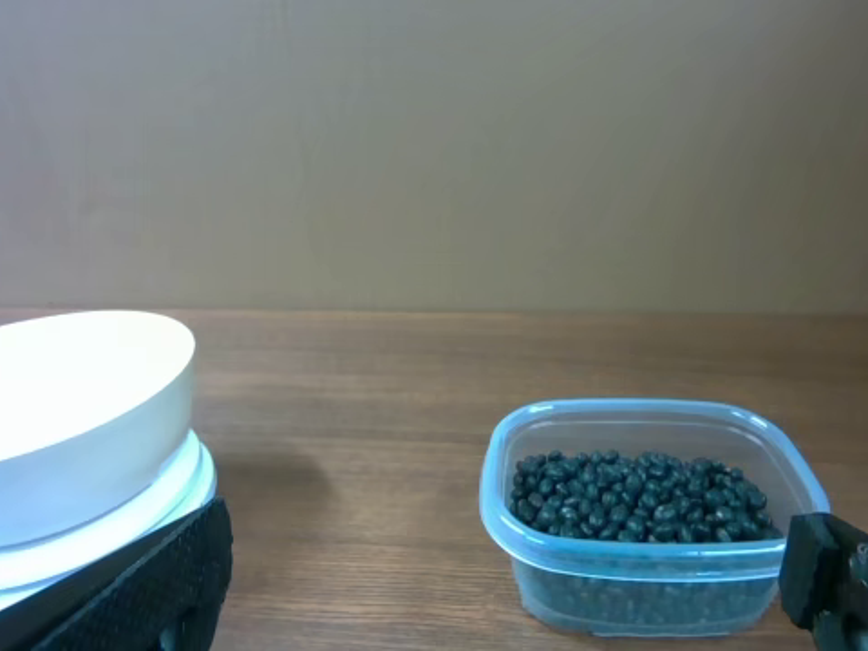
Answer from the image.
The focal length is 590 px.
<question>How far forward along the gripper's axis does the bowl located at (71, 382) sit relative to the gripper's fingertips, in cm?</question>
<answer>25.9 cm.</answer>
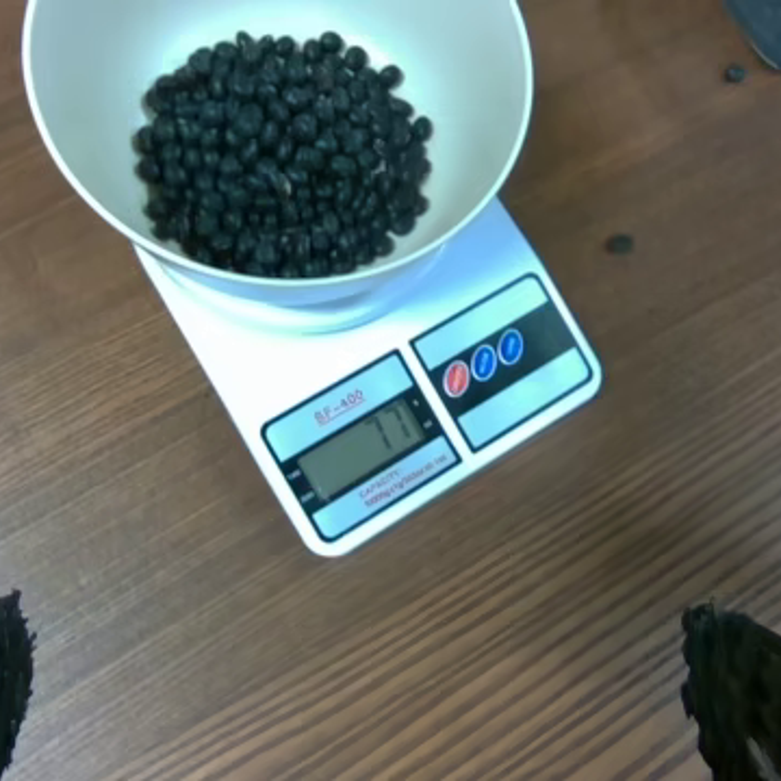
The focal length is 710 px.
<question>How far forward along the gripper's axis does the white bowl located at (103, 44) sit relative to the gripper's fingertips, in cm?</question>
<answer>21.7 cm.</answer>
